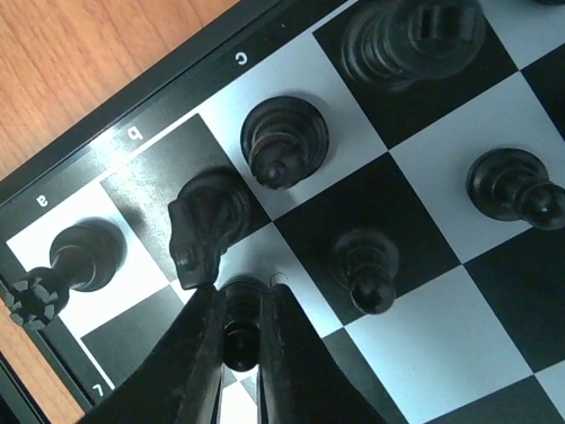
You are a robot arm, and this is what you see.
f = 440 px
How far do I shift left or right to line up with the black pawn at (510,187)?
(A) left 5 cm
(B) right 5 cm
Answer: (B) right 5 cm
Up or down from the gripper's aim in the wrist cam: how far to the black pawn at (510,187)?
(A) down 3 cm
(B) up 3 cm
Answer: (B) up 3 cm
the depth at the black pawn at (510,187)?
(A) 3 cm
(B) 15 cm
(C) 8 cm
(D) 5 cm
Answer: (C) 8 cm
